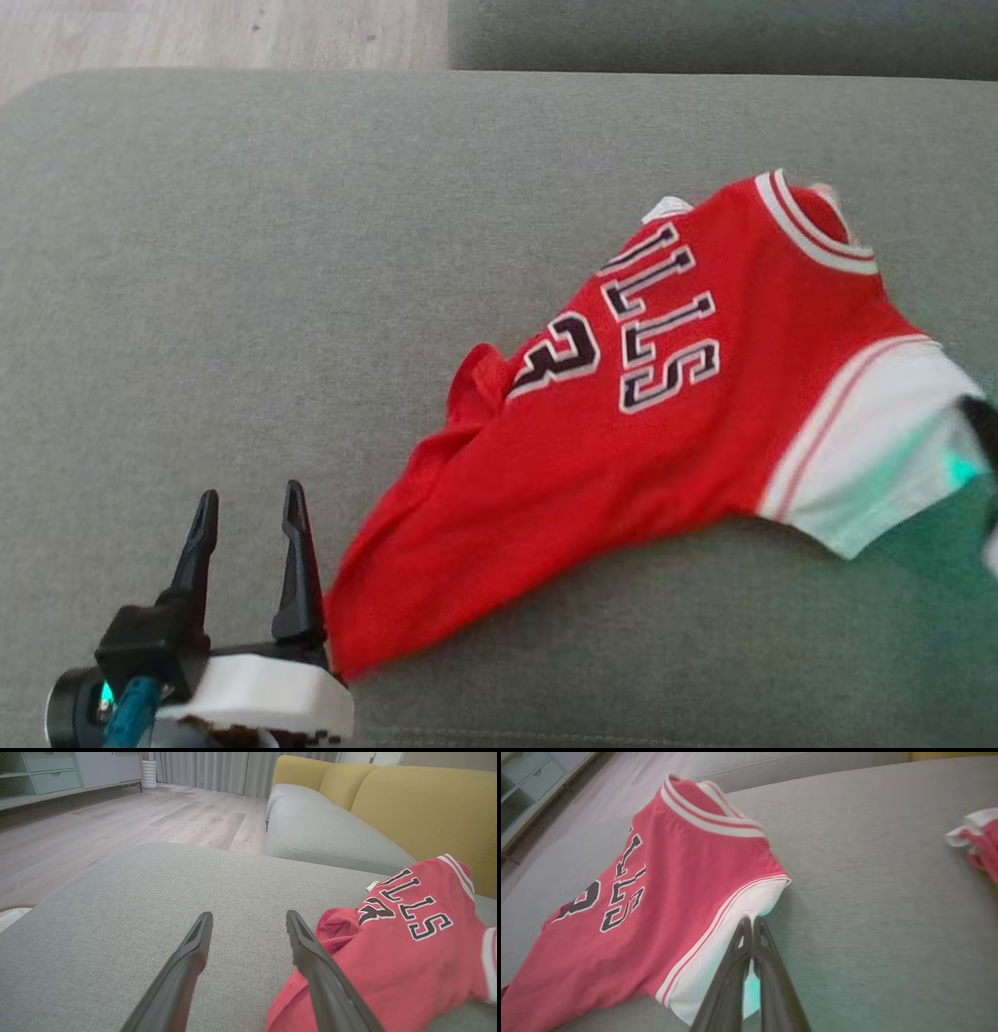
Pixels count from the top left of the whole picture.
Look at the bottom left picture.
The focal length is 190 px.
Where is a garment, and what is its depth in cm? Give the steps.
Location: (403, 946)
Opposite edges: (382, 881), (442, 1012)
Apparent size = √((442 − 382)² + (1012 − 881)²) = 144 px
Real size ≈ 17.0 cm
Distance = focal length × real size ÷ apparent size = 190 × 17.0 ÷ 144 = 22.4 cm
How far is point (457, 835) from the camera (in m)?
0.607
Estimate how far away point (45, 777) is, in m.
1.378
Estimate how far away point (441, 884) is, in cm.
25.4
